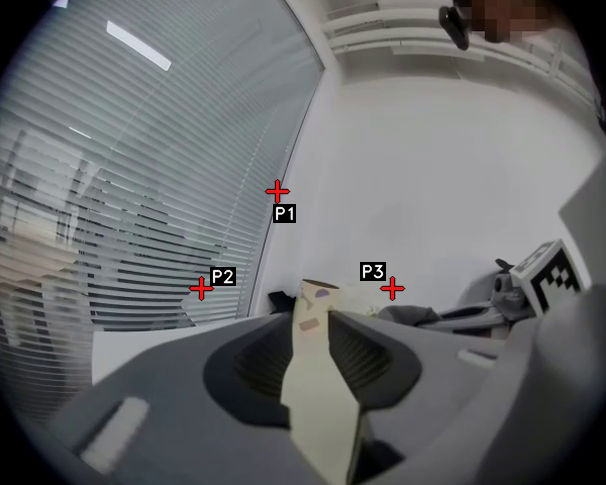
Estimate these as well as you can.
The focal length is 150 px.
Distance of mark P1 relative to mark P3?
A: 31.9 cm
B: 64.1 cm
B
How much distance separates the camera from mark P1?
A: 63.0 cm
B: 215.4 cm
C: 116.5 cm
A
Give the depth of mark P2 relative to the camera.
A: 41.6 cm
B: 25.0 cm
A
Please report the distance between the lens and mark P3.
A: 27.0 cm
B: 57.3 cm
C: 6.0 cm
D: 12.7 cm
B
